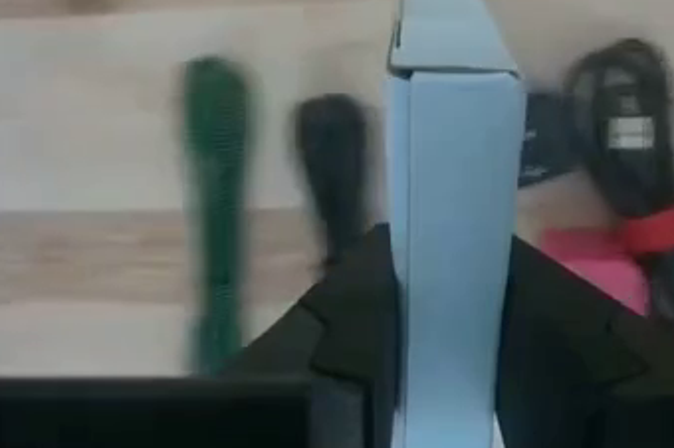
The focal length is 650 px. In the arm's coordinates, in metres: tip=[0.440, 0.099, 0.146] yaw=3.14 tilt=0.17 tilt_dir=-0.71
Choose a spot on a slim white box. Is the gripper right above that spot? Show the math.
Slim white box: pixel (445, 195)
Spot straight below the gripper: (440, 245)
Error right in the picture ≈ 0.001 m
Error up in the picture ≈ 0.019 m
Picture right, in the arm's axes = (cos(yaw), sin(yaw)) = (cos(3.14), sin(3.14)) = (-1.000, 0.002)
Picture up, in the arm's axes = (-sin(yaw), cos(yaw)) = (-0.002, -1.000)
Move = error right · picture right + error up · picture up = 0.001 · (-1.000, 0.002) + 0.019 · (-0.002, -1.000) = (-0.001, -0.019) m
Target = tip + move = (0.440, 0.099) + (-0.001, -0.019) = (0.439, 0.080) m
Distance to move = √((-0.001)² + (-0.019)²) = 0.019 m
Lined up (within 0.02 m)? 0.019 < 0.02, so yes
